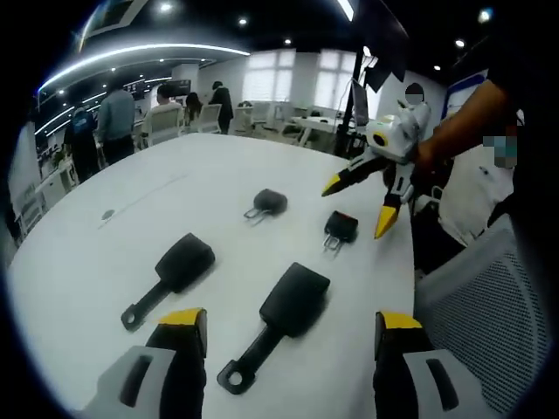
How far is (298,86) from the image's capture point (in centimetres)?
369.9

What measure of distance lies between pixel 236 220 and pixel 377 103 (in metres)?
4.370

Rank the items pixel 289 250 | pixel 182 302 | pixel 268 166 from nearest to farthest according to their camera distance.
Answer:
pixel 182 302 → pixel 289 250 → pixel 268 166

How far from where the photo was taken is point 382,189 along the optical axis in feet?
1.648

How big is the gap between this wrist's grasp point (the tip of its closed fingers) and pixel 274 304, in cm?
6.3

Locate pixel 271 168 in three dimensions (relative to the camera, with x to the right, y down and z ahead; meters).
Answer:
(-0.047, -0.167, 0.529)

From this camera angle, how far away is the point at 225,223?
309 millimetres

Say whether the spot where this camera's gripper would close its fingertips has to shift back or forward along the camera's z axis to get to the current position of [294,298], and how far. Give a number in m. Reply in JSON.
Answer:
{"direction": "forward", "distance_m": 0.063}

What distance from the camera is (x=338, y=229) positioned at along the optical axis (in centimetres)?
28.8

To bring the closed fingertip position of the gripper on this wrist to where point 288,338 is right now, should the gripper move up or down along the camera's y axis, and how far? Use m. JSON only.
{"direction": "down", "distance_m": 0.059}

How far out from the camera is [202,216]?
1.043 ft

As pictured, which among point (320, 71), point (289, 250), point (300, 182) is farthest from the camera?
point (320, 71)

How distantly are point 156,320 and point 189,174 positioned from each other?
1.413ft

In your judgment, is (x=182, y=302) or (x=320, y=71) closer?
(x=182, y=302)

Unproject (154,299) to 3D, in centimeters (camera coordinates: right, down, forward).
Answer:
(-16.3, 9.1, 17.1)

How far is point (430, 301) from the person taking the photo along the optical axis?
7.50 inches

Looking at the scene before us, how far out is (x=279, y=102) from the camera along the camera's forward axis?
12.859ft

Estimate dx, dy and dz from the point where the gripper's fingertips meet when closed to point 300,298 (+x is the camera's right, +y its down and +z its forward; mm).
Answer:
(10, 16, 65)

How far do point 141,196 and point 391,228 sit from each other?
588 mm

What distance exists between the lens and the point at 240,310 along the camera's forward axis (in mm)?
189

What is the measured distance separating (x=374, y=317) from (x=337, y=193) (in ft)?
1.032

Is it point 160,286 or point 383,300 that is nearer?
point 160,286

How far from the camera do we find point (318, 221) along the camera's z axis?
33.9 centimetres

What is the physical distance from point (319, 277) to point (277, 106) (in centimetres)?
480.4

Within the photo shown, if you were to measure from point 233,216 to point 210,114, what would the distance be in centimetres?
326.7

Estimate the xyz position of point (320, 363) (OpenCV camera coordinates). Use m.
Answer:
(0.034, 0.139, 0.146)

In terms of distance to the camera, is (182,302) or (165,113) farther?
(165,113)
